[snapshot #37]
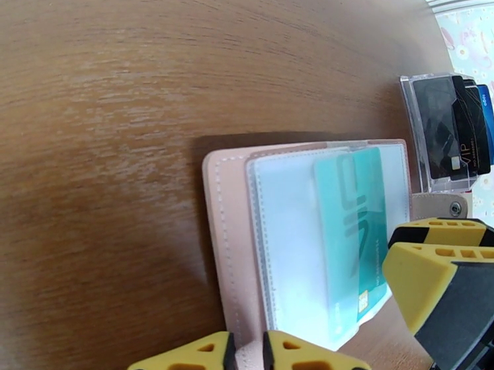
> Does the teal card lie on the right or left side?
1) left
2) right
2) right
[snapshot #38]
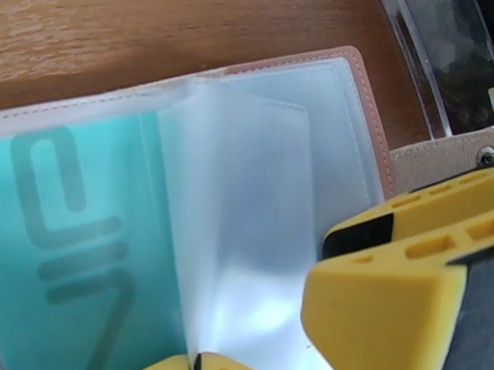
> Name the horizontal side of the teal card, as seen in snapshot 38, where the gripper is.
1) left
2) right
2) right
